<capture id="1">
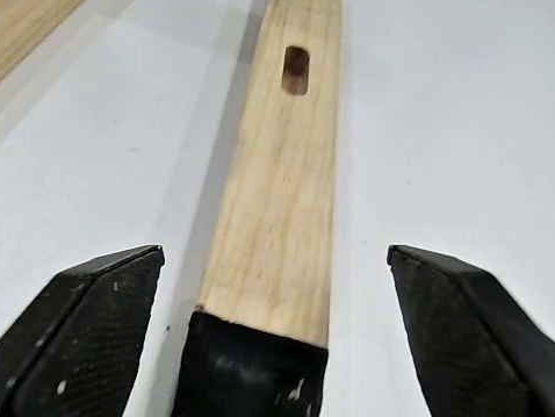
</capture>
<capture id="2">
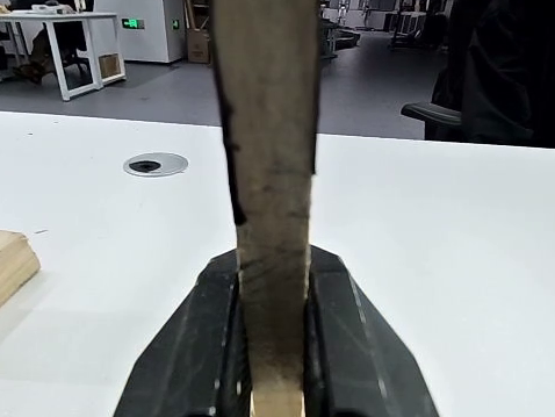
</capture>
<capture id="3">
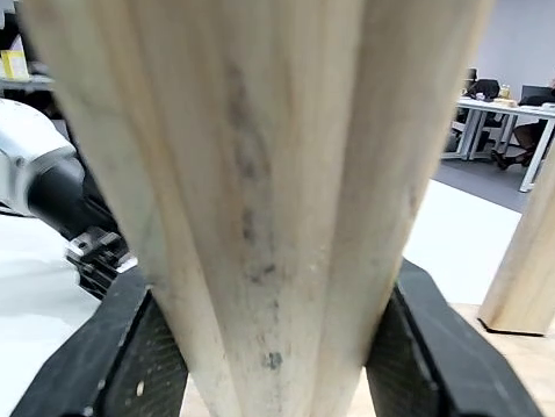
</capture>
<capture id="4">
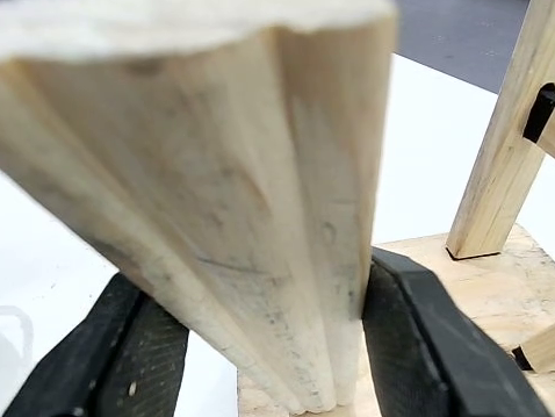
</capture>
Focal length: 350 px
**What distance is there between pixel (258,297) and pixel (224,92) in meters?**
0.041 m

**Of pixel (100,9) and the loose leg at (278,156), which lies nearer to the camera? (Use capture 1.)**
The loose leg at (278,156)

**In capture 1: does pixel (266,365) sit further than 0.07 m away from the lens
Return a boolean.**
True

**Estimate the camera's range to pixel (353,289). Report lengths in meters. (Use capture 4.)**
0.073 m

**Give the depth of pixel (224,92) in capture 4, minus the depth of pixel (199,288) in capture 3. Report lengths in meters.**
-0.020 m

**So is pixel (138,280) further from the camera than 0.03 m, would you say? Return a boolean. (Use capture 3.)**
True

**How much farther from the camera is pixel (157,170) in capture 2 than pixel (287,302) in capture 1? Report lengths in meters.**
0.188 m

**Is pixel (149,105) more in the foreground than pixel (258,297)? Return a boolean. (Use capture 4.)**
True

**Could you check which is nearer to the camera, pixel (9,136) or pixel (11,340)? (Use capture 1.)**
Pixel (11,340)

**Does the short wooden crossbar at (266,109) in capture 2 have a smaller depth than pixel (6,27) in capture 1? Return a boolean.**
True

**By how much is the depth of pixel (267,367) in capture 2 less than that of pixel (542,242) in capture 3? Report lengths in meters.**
0.142 m

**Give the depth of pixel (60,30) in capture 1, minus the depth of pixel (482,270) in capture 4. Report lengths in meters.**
-0.096 m

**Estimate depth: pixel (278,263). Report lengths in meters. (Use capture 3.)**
0.054 m

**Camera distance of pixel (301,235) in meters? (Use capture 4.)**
0.057 m

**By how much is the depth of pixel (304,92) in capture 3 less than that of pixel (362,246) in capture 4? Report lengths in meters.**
0.024 m

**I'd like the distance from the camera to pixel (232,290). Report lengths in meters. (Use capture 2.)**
0.069 m

